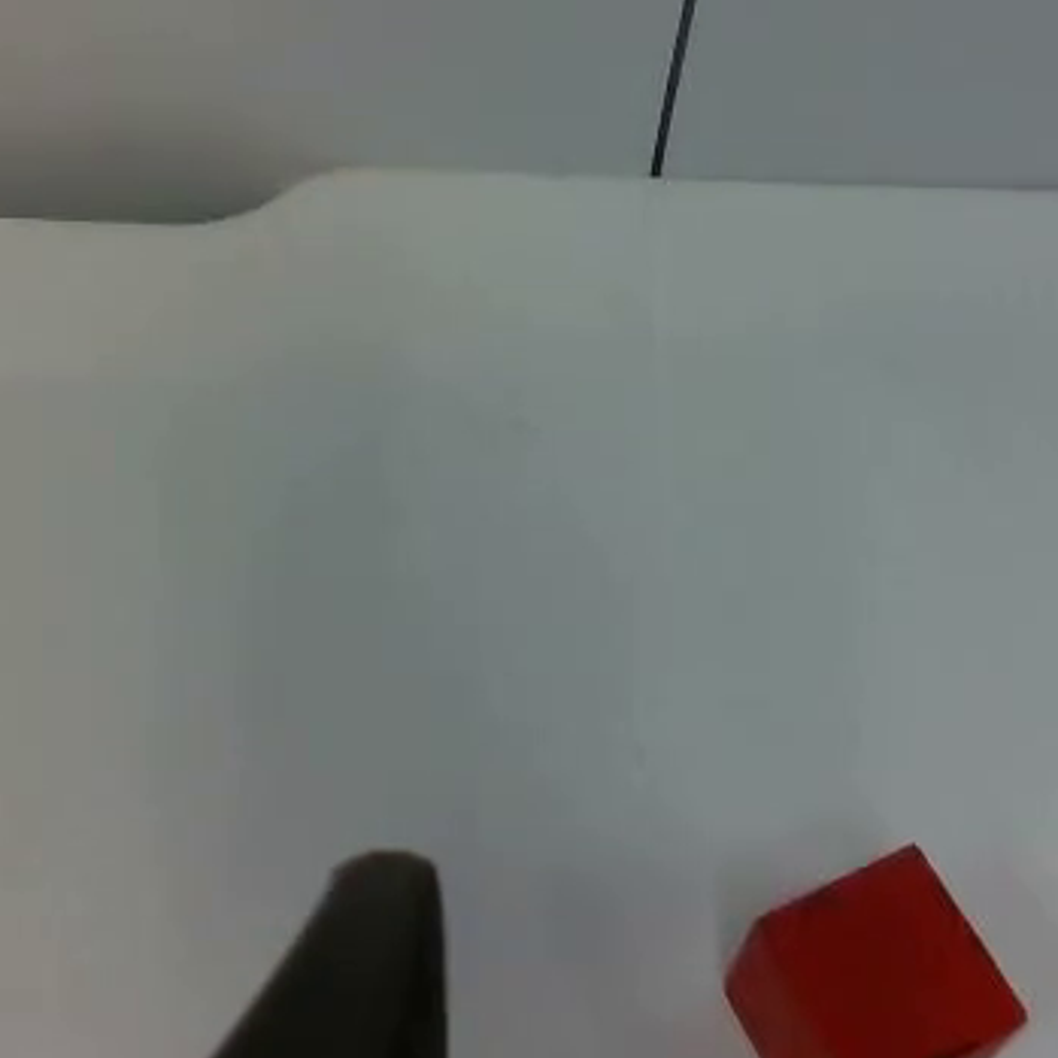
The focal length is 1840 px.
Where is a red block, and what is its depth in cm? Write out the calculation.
Location: (874, 995)
Opposite edges: (760, 1055), (973, 934)
Apparent size = sqrt((973 - 760)**2 + (1055 - 934)**2) = 245 px
Actual size ~ 6.5 cm
Distance from the camera = focal length * actual size / apparent size = 1840 * 6.5 / 245 = 48.8 cm
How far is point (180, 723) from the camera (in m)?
0.533
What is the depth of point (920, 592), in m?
0.579
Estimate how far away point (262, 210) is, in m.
0.649
